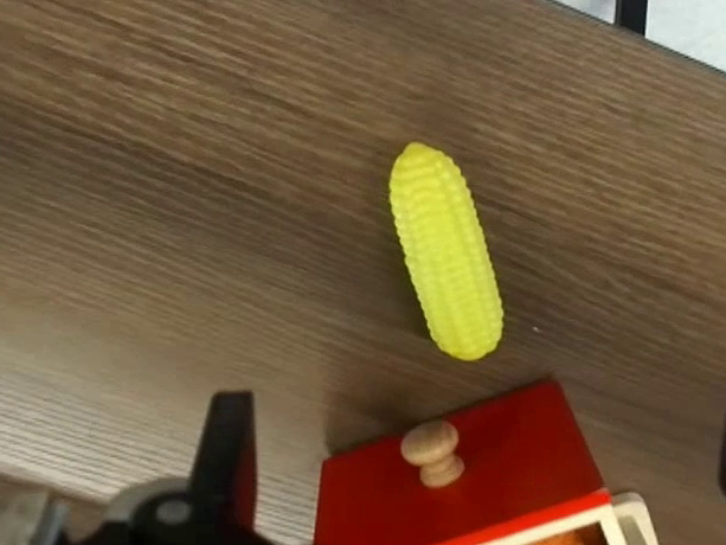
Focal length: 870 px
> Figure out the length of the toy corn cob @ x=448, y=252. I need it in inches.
Around 3.5in long.
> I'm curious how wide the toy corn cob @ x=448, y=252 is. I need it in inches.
Something like 1.2in.
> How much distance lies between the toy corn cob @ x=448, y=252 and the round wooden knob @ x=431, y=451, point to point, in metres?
My estimate is 0.086m.
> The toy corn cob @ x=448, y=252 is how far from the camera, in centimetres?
Somewhere near 32.8cm.
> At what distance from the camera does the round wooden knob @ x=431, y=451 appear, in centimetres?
About 36.0cm.
